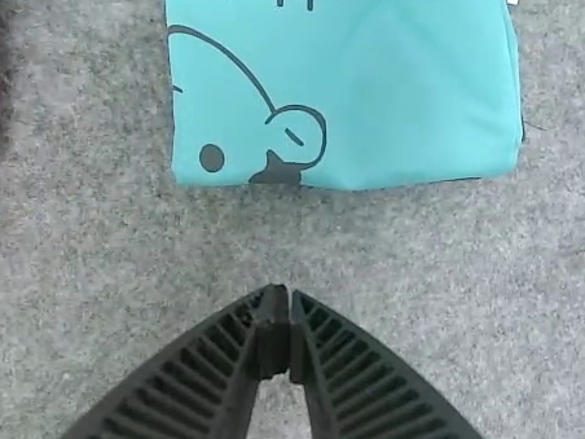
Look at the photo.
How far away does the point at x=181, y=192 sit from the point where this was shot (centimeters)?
26.9 cm or so.
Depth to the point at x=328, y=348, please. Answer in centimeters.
It's roughly 11.5 cm from the lens.
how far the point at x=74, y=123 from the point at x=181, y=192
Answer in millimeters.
Approximately 55 mm.
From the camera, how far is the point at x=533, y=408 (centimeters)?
It's roughly 29.3 cm from the lens.
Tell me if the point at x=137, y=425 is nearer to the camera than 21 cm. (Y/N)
Y.
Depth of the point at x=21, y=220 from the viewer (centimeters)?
Estimated at 26.0 cm.
